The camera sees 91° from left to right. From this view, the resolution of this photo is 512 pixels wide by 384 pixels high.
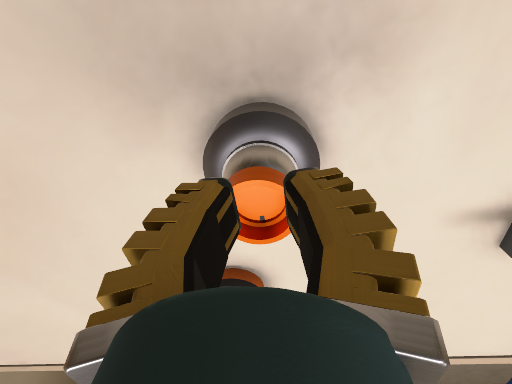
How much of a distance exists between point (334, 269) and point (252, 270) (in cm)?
32.9

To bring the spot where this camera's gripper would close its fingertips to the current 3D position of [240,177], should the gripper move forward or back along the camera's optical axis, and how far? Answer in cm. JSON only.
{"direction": "forward", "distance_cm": 6.4}

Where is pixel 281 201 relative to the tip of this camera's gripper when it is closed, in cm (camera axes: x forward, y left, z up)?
(8.9, -1.9, 0.2)

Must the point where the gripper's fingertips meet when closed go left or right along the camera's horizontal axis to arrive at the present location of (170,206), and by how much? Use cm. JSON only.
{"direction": "left", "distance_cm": 3.9}

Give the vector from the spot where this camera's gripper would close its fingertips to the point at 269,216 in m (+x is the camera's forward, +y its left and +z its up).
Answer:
(0.098, -0.009, -0.011)

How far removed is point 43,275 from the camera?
40.8 cm

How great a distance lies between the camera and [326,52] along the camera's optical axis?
0.711 ft

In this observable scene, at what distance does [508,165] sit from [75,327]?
73.0 cm

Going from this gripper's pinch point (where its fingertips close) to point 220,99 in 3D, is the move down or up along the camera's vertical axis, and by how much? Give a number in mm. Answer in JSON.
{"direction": "up", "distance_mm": 99}

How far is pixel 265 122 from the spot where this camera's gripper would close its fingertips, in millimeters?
119

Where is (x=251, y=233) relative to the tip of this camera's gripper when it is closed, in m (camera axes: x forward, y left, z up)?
(0.092, 0.006, -0.025)

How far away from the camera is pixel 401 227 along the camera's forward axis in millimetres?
321

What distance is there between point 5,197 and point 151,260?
1.236ft

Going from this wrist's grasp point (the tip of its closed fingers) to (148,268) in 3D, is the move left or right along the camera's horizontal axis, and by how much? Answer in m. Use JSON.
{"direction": "left", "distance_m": 0.034}

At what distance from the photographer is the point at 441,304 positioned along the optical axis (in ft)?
1.333

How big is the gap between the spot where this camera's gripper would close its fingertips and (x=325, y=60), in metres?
0.172

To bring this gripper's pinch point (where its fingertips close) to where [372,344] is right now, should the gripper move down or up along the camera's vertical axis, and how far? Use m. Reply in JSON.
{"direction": "down", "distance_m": 0.016}

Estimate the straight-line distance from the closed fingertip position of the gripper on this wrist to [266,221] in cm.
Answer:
10.0

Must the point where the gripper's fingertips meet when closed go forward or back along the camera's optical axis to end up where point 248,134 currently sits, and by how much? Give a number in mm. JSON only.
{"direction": "forward", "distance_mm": 100}

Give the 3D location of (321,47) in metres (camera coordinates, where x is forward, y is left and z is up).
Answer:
(0.215, -0.056, 0.124)
